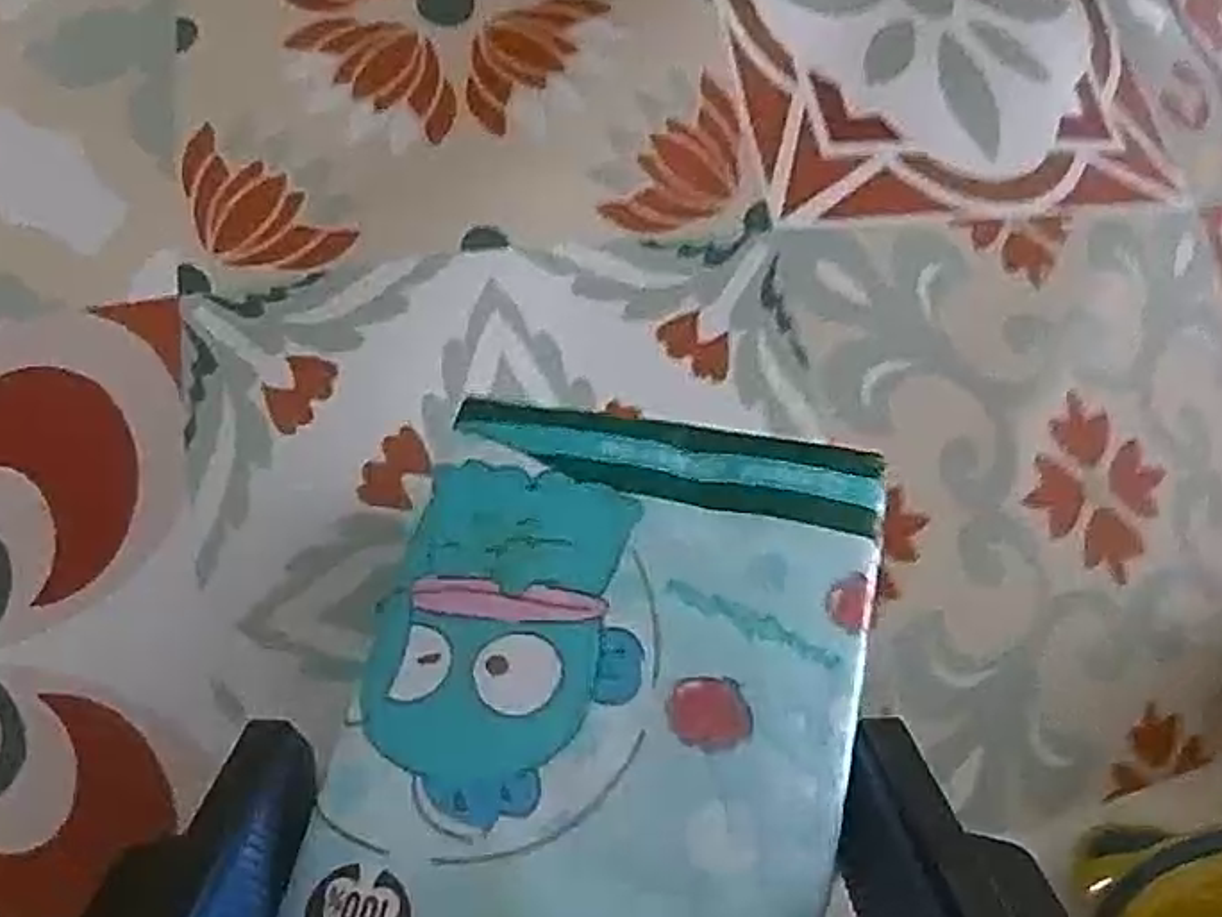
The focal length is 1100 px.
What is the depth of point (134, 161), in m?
0.160
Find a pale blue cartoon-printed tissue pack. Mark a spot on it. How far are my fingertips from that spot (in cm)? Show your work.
Where the fingertips would meet: at (569, 749), depth ≈ 13.1 cm
Pale blue cartoon-printed tissue pack: at (586, 751), depth ≈ 10.1 cm
Ahead = object depth - fingertip depth = 10.1 - 13.1 = -3.0 cm
Right of the fingertips ≈ 0.2 cm
Down from the fingertips ≈ -0.8 cm
Straight-line distance = √(ahead² + right² + down²) = √((-3.0)² + 0.2² + (-0.8)²) = 3.1 cm
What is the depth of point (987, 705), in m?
0.153
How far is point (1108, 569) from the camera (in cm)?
16.3
